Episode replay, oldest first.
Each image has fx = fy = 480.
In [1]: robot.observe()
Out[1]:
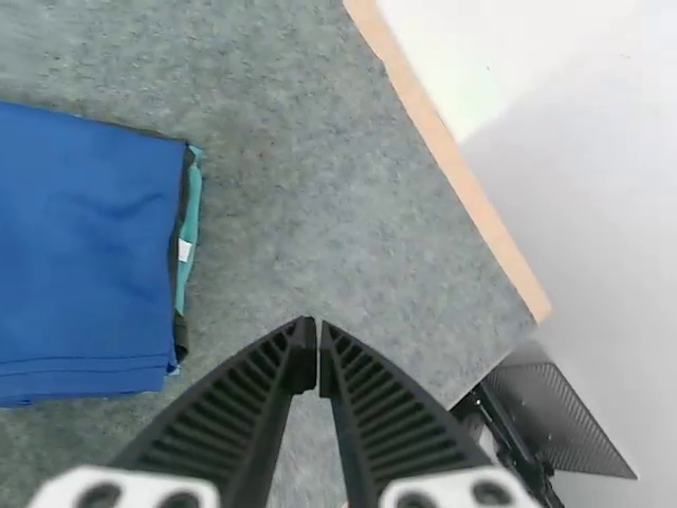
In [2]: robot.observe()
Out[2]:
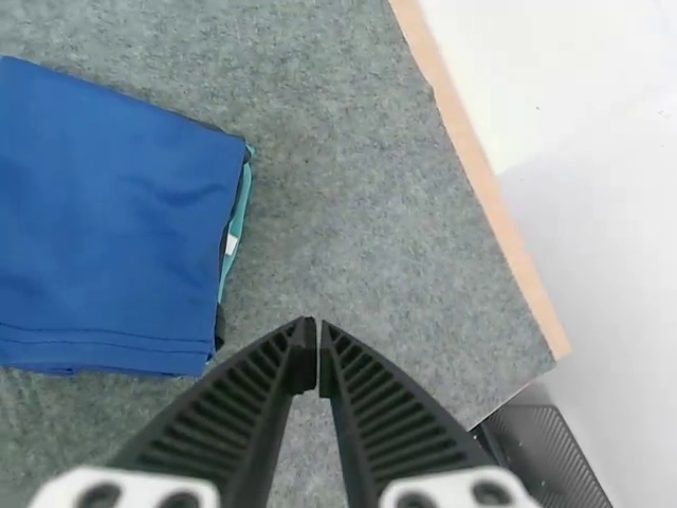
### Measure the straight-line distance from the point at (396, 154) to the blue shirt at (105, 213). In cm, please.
25.6

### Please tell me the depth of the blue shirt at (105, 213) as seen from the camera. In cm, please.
26.6

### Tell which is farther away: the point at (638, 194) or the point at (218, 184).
point at (638, 194)

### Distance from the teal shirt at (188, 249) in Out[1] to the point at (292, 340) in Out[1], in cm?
21.5

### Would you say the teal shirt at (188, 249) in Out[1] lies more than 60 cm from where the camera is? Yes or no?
No.

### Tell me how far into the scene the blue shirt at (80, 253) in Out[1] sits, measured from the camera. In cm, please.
26.0

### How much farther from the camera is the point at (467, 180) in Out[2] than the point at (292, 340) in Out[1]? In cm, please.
34.8

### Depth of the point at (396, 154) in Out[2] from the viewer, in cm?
43.7

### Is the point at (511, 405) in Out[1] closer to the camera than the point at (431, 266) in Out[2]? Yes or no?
No.

